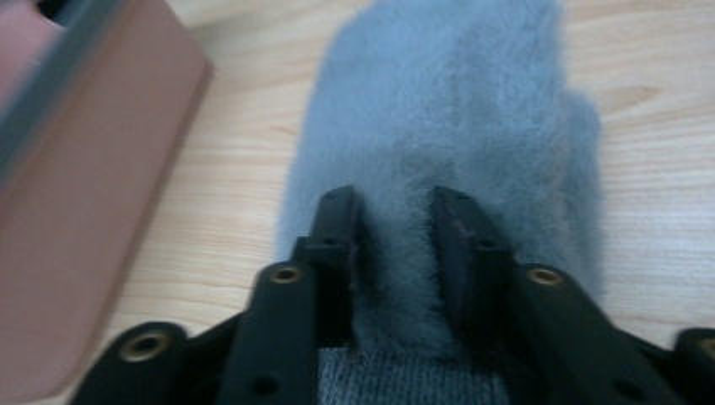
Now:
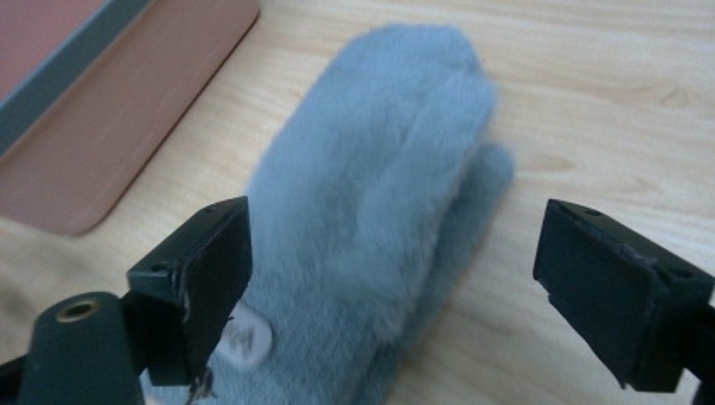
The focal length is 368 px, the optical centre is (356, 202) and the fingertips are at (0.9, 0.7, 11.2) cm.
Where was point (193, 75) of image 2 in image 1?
[154, 148]
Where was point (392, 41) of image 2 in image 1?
[392, 11]
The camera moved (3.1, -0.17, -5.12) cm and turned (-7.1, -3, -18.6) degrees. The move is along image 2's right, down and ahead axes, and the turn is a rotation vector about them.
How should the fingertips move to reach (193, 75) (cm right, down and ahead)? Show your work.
Match in image 1: (154, 148)
Lens distortion: small
Corrected for the turn = (154, 148) rotated by (7.1, 3, 18.6) degrees = (206, 43)
Disparity in y = 43 - 75 = -32 px
Pixels from centre = 43 - 202 = -159 px
Depth = (focal length * move down - pixels from centre * move ahead) / disparity = (368 * (-0.17) - (-159) * (-5.12)) / (-32) = (-62.56 - 814.08) / (-32) = -876.64 / (-32) = 27.4 cm
Right of the camera ≈ -12.3 cm
Down from the camera ≈ -9.5 cm
From the fingertips = (right, down, depth) - fingertips = (-12.3, -9.5, 27.4) - (0.9, 0.7, 11.2) = (-13.2, -10.2, 16.2) cm
Would the fingertips close on that exact spot? no
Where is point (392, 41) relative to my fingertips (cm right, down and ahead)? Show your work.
Match in image 1: (392, 11)
Lens distortion: small
Corrected for the turn = (392, 11) rotated by (7.1, 3, 18.6) degrees = (487, -26)
Disparity in x = 487 - 392 = 95 px
Pixels from centre = 487 - 356 = 131 px
Depth = (focal length * move right - pixels from centre * move ahead) / disparity = (368 * 3.1 - 131 * (-5.12)) / 95 = (1140.8 - (-670.72)) / 95 = 1811.52 / 95 = 19.1 cm
Right of the camera = (x - centre x) * depth / focal length = (392 - 356) * 19.1 / 368 = 1.9 cm
Down from the camera = (y - centre y) * depth / focal length = (41 - 202) * 19.1 / 368 = -8.4 cm
From the fingertips = (right, down, depth) - fingertips = (1.9, -8.4, 19.1) - (0.9, 0.7, 11.2) = (1.0, -9.1, 7.9) cm
Would the fingertips close on that exact spot? no
